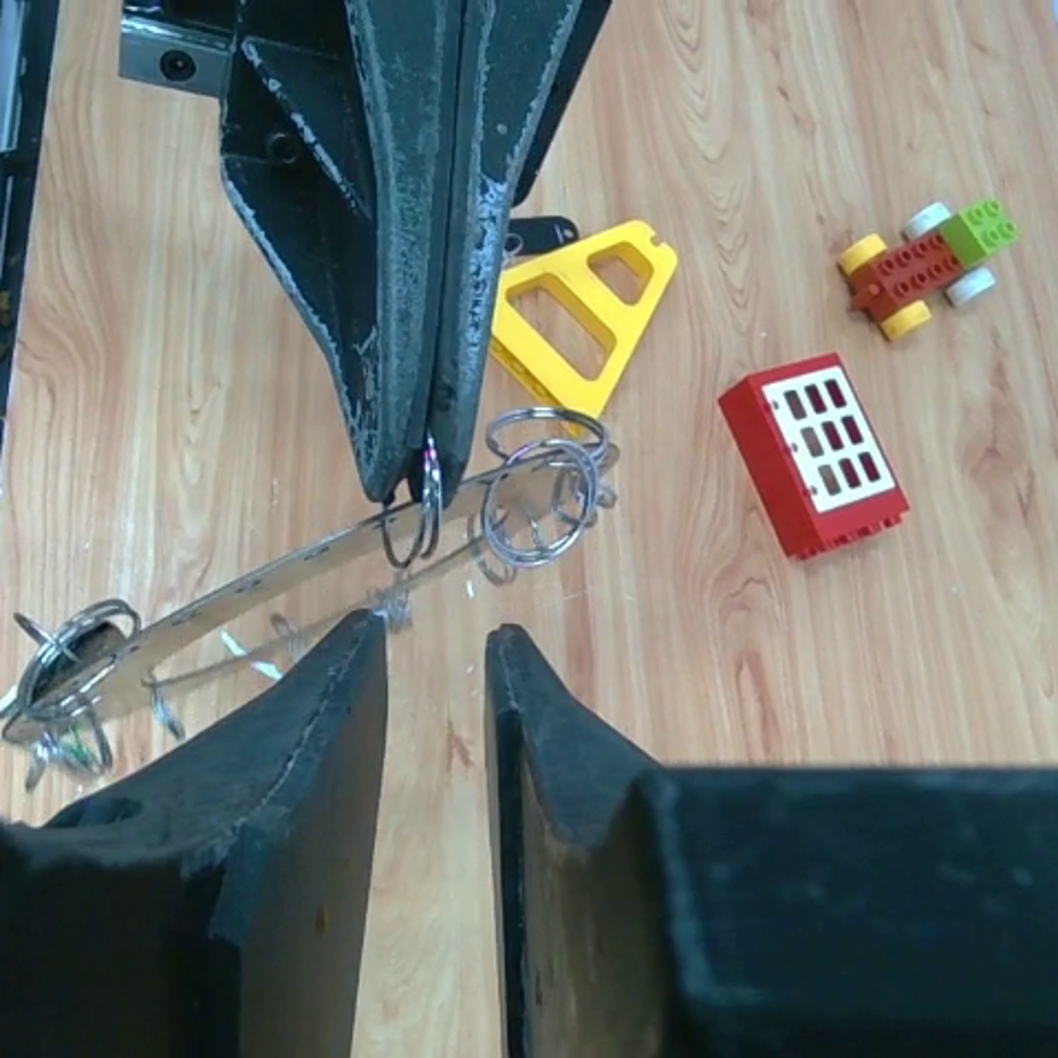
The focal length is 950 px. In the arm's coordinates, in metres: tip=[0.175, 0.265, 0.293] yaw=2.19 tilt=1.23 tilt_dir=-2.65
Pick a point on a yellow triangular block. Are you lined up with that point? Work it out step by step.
Yellow triangular block: at (560, 274)
Going straight down, the gripper lands at: (249, 773)
Offset right in the picture ≈ 0.143 m
Offset up in the picture ≈ 0.259 m
Picture right, in the arm's axes = (cos(yaw), sin(yaw)) = (cos(2.19), sin(2.19)) = (-0.580, 0.814)
Picture up, in the arm's axes = (-sin(yaw), cos(yaw)) = (-0.814, -0.580)
Move = offset right · picture right + offset up · picture up = 0.143 · (-0.580, 0.814) + 0.259 · (-0.814, -0.580) = (-0.294, -0.034) m
Goal = tip + move = (0.175, 0.265) + (-0.294, -0.034) = (-0.119, 0.231) m
Length of the move = √((-0.294)² + (-0.034)²) = 0.296 m
Lined up (within 0.02 m)? 0.296 ≥ 0.02, so no
